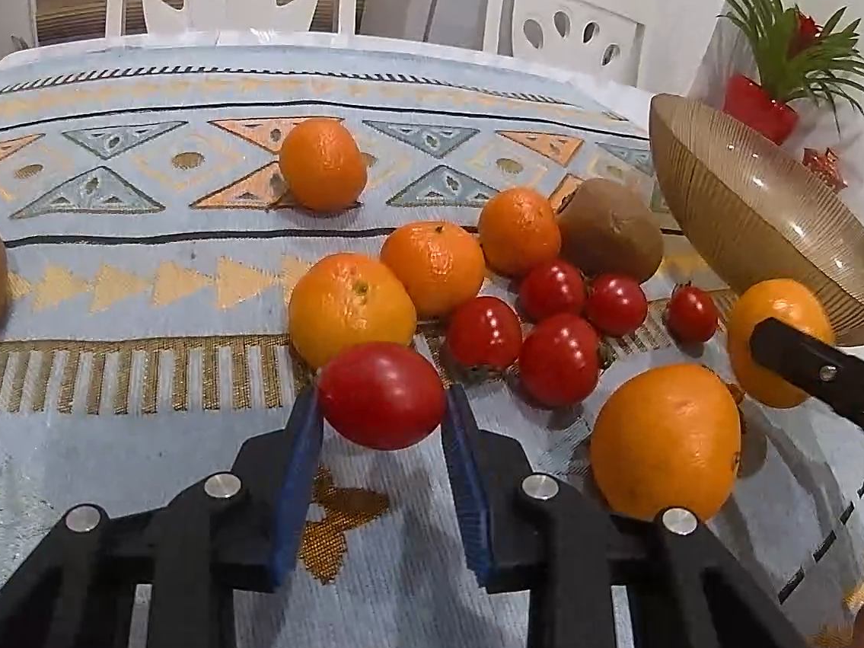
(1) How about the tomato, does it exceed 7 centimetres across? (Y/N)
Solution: N
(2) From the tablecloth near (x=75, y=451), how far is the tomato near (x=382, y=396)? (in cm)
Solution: 10.2
